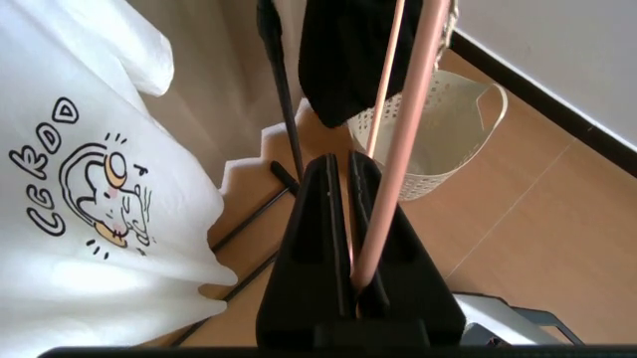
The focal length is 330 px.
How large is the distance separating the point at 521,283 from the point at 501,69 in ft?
2.755

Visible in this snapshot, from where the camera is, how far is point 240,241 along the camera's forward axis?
1.138 metres

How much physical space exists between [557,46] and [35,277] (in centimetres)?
144.5

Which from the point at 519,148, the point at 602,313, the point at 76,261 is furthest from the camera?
the point at 519,148

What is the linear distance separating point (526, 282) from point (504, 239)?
149mm

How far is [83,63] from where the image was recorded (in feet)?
1.355

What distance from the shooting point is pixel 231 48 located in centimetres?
80.0

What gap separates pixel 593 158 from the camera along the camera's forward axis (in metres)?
1.213

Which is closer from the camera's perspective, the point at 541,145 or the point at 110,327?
the point at 110,327

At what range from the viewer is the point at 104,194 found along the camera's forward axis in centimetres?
43.9

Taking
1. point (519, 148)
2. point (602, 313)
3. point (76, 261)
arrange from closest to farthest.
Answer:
1. point (76, 261)
2. point (602, 313)
3. point (519, 148)

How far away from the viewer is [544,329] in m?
0.883

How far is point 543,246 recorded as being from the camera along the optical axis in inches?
42.93

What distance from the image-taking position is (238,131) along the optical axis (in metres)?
1.016

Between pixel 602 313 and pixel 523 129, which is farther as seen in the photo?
pixel 523 129

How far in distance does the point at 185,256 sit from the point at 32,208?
0.288 metres

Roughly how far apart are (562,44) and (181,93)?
3.981 ft

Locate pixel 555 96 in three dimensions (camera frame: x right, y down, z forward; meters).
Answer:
(0.885, -0.319, 1.216)

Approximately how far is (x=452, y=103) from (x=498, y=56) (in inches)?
17.71

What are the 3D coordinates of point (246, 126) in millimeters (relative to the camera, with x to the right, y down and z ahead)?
(-231, -173, 1027)

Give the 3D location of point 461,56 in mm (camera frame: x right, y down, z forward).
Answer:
(624, -555, 1430)

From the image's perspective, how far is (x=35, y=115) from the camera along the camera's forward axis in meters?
0.343

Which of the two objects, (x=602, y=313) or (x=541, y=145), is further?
(x=541, y=145)
